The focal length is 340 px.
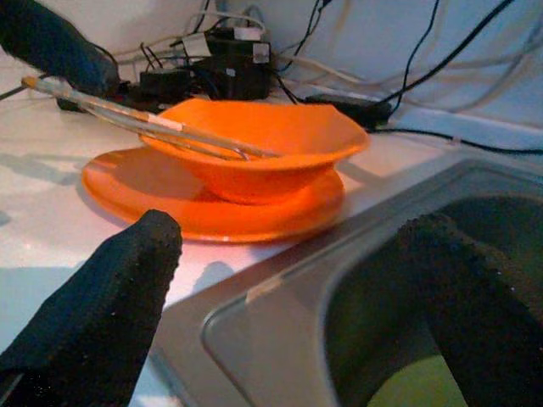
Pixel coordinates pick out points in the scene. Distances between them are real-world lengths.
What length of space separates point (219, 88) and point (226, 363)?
0.578 meters

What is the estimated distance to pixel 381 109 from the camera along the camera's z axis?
19.80 inches

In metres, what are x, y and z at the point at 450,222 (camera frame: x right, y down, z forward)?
(0.046, 0.006, 0.090)

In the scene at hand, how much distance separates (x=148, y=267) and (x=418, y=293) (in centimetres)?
6.9

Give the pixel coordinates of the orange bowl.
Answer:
[255, 143]

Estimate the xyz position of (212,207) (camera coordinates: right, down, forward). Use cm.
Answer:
(-5.1, 0.6, 28.4)

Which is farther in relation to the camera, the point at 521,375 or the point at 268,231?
the point at 268,231

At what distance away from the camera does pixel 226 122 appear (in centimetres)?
36.0

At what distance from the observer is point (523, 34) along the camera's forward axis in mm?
377

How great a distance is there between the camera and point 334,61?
1.921ft

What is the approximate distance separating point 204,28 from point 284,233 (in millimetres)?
666

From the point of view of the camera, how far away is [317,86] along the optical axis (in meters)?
0.629

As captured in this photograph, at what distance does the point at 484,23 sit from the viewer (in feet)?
1.155

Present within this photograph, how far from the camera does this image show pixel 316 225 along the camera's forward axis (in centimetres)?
24.6

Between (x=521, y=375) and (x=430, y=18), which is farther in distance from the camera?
(x=430, y=18)

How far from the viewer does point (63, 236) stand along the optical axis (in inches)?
9.74

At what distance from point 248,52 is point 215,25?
14.2 cm

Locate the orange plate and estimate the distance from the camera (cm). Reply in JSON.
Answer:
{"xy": [212, 212], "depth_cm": 27.7}

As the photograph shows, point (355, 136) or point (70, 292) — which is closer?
point (70, 292)
